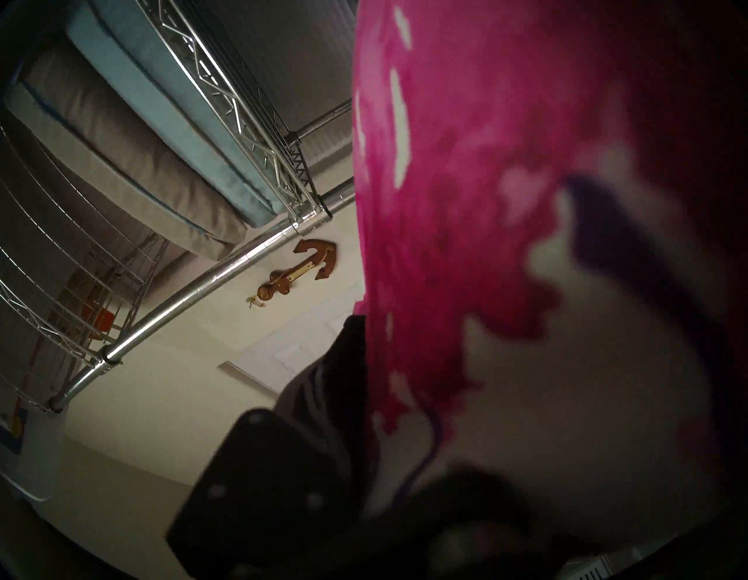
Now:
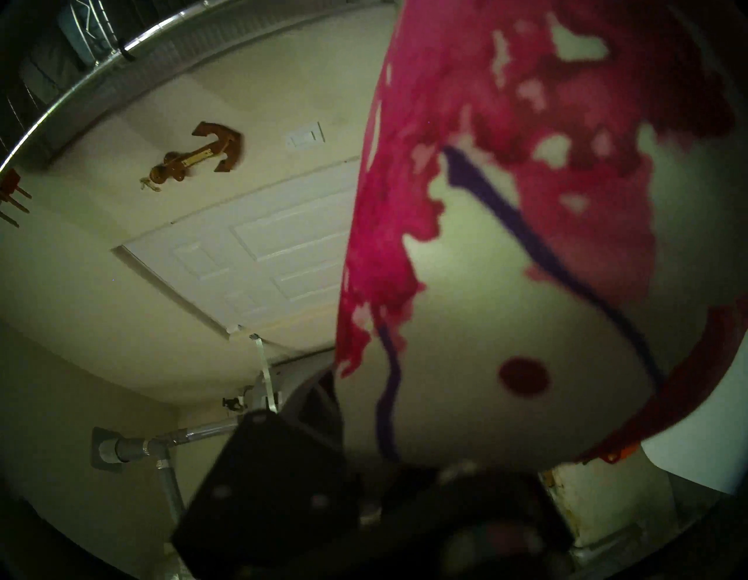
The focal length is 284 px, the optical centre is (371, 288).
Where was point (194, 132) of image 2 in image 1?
[296, 250]
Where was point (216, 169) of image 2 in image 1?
[317, 277]
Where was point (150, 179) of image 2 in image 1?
[257, 297]
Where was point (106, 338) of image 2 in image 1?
[206, 449]
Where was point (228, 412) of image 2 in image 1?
hidden
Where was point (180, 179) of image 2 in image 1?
[286, 293]
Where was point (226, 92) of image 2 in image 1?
hidden
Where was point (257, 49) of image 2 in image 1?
[342, 169]
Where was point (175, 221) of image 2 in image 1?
[278, 329]
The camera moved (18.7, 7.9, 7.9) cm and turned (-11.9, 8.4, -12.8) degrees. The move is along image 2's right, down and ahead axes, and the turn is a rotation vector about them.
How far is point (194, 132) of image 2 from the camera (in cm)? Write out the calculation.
Same point in image 1: (296, 250)
Lens distortion: too large to triangulate
Estimated depth ≈ 71.7 cm
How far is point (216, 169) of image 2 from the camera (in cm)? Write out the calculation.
Same point in image 1: (317, 277)
Lens distortion: too large to triangulate
Estimated depth ≈ 81.5 cm
